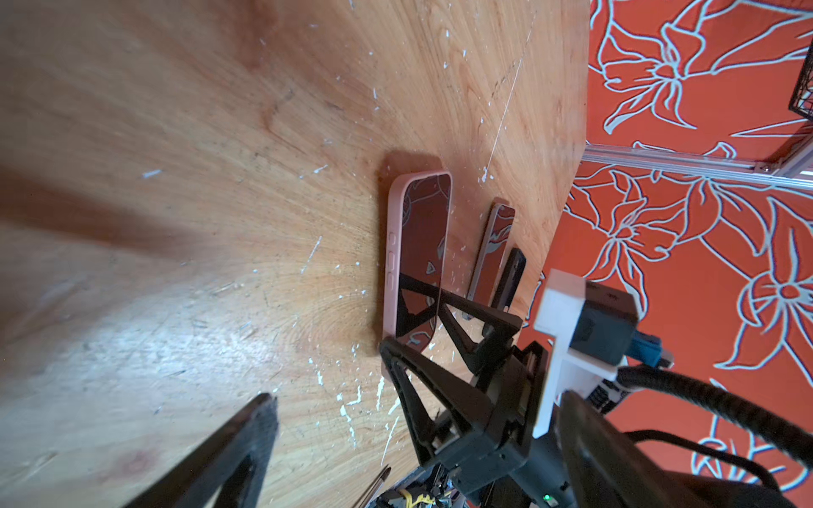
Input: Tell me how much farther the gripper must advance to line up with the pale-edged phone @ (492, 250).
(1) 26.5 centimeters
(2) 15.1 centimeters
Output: 1
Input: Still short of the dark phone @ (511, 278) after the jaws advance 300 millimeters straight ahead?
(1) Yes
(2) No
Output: 1
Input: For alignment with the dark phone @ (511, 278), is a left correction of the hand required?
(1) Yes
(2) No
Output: 2
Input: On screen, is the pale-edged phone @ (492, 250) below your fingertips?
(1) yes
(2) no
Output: 2
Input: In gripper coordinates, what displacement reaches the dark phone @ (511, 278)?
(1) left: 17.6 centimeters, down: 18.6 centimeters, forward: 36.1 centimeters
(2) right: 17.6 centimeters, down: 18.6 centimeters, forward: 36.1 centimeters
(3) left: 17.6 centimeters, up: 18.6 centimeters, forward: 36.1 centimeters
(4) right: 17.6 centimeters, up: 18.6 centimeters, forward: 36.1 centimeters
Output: 2
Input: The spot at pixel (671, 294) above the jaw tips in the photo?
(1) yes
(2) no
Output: 1
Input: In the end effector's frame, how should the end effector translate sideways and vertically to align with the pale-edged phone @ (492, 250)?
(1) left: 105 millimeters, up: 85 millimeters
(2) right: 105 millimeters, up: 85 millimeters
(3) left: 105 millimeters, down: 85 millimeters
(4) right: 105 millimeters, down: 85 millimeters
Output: 4
